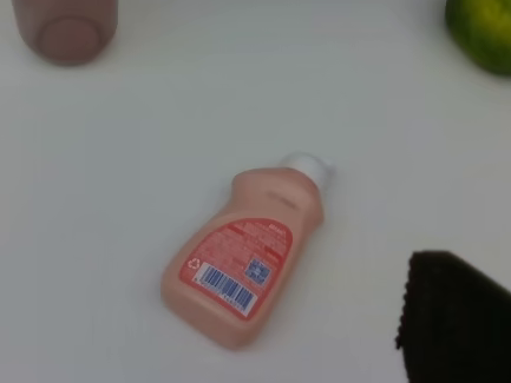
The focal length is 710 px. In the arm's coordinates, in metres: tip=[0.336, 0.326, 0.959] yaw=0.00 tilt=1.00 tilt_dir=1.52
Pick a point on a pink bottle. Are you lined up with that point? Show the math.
Pink bottle: at (224, 282)
Where the gripper would land if lowered vertically: below the image
Gap right in the image ≈ 0.043 m
Gap up in the image ≈ 0.082 m
Image right, in the arm's axes = (cos(yaw), sin(yaw)) = (cos(0.00), sin(0.00)) = (1.000, 0.000)
Image up, in the arm's axes = (-sin(yaw), cos(yaw)) = (0.000, 1.000)
Move = gap right · image right + gap up · image up = 0.043 · (1.000, 0.000) + 0.082 · (0.000, 1.000) = (0.043, 0.082) m
Target = tip + move = (0.336, 0.326) + (0.043, 0.082) = (0.379, 0.408) m
Length of the move = √(0.043² + 0.082²) = 0.093 m
Lined up (within 0.02 m)? 0.093 ≥ 0.02, so no
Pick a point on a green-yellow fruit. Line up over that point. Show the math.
Green-yellow fruit: at (492, 2)
Where the gripper would land if lowered vertically: below the image
Gap right in the image ≈ 0.218 m
Gap up in the image ≈ 0.259 m
Image right, in the arm's axes = (cos(yaw), sin(yaw)) = (cos(0.00), sin(0.00)) = (1.000, 0.000)
Image up, in the arm's axes = (-sin(yaw), cos(yaw)) = (0.000, 1.000)
Move = gap right · image right + gap up · image up = 0.218 · (1.000, 0.000) + 0.259 · (0.000, 1.000) = (0.218, 0.259) m
Target = tip + move = (0.336, 0.326) + (0.218, 0.259) = (0.554, 0.585) m
Length of the move = √(0.218² + 0.259²) = 0.339 m
Lined up already (within 0.02 m)? 0.339 ≥ 0.02, so no
